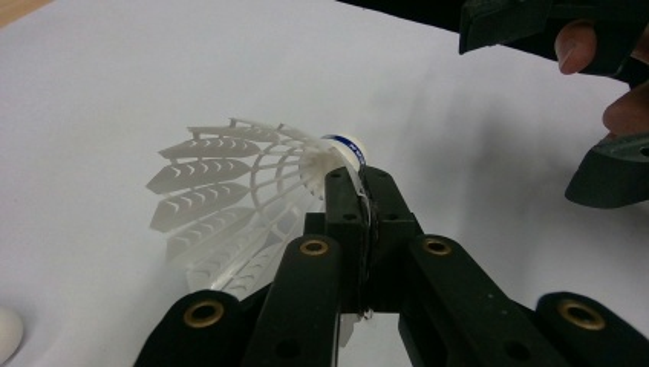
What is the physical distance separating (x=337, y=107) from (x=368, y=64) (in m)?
0.062

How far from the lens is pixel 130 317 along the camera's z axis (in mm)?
149

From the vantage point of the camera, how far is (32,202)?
0.585ft

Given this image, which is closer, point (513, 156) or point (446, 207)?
point (446, 207)

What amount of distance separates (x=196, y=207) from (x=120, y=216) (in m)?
0.075

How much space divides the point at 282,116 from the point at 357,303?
17.8 centimetres

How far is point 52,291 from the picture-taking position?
153 millimetres

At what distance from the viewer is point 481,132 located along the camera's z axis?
0.245 m

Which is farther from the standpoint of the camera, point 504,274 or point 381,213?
point 504,274

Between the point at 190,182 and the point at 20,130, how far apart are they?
0.162 meters

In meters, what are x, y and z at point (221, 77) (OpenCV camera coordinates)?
(-0.079, -0.082, 0.254)

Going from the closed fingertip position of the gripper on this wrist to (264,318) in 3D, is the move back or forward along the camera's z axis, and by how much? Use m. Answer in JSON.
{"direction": "back", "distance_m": 0.059}

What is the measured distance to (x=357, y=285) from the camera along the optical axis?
0.257 feet

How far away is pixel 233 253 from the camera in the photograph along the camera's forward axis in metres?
0.149

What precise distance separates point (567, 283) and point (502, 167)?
82mm

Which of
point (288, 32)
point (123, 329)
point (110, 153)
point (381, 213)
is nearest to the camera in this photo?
point (381, 213)

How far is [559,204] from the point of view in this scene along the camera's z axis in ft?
0.696

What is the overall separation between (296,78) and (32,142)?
177 mm

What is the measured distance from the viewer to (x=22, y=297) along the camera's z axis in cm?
15.0

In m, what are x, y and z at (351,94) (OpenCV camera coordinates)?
(0.022, -0.069, 0.256)

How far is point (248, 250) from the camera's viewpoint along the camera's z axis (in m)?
0.149

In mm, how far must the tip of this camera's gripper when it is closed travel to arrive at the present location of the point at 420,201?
103

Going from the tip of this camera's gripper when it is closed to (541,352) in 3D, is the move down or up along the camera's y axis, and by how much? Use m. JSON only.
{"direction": "down", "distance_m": 0.017}

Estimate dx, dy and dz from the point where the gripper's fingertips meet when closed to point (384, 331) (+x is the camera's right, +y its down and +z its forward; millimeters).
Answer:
(18, 63, 44)

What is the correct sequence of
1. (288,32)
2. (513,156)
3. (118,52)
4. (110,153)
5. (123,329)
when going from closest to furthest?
(123,329), (110,153), (513,156), (118,52), (288,32)

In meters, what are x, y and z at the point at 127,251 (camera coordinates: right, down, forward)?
(-0.099, 0.034, 0.167)
